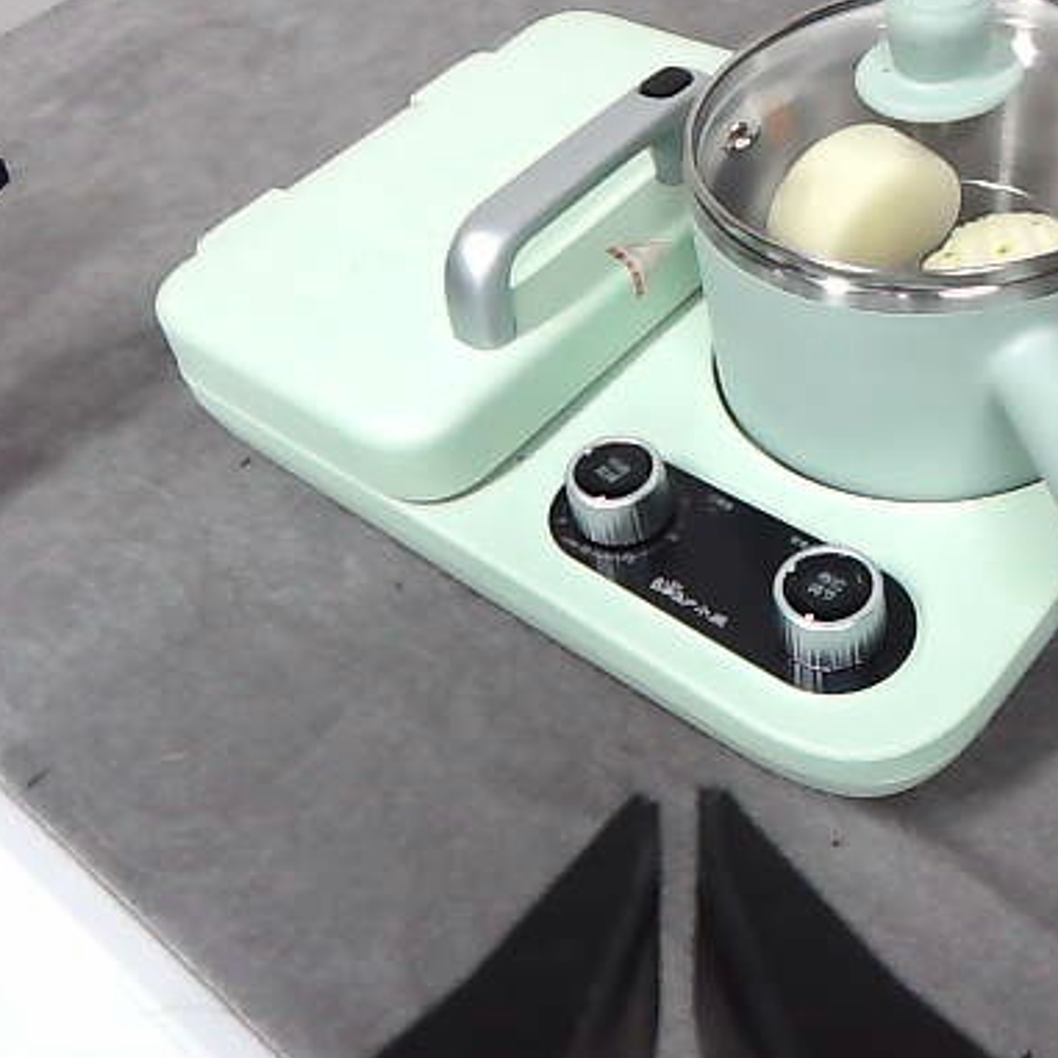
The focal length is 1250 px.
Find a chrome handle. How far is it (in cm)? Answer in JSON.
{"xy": [640, 120], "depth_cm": 44.8}
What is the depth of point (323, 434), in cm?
43.9
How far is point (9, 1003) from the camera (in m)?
0.40
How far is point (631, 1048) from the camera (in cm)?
9.9
